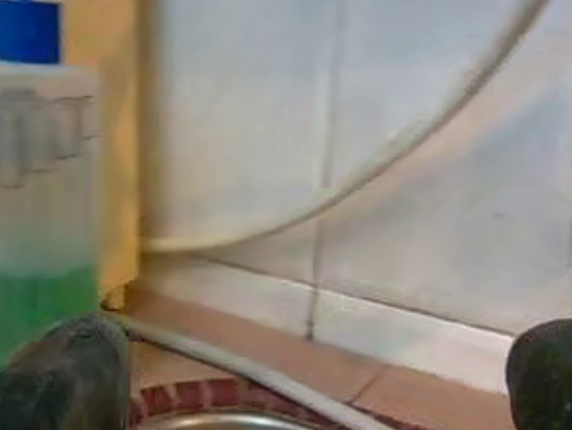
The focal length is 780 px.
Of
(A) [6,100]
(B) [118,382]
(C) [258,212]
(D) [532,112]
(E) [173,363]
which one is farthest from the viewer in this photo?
(C) [258,212]

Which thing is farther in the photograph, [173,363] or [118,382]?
[173,363]

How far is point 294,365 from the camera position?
46.3cm

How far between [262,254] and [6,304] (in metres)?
0.19

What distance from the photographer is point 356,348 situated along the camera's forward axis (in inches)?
19.05

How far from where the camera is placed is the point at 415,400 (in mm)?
431

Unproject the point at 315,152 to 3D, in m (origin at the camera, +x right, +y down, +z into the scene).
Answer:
(0.017, -0.037, 0.474)

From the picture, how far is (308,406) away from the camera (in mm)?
412

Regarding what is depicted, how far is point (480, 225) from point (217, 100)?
18.3 cm

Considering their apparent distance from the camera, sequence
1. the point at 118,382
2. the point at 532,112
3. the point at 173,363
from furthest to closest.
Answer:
the point at 173,363 → the point at 532,112 → the point at 118,382

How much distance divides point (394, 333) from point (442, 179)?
0.10m

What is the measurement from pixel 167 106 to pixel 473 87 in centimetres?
22.2

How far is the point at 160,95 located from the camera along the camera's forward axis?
519 mm

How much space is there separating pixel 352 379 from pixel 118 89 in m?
0.22

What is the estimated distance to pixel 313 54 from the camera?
1.523 ft

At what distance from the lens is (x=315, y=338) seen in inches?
19.55

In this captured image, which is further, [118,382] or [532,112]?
[532,112]

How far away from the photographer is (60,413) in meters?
0.07

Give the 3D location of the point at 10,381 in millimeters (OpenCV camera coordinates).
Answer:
(-27, 16, 73)

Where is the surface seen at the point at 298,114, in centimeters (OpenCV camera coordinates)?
(0.7, -6.0, 47.5)

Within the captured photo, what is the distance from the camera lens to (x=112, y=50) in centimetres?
45.5

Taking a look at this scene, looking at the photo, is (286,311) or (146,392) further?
(286,311)

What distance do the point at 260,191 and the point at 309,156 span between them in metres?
0.04
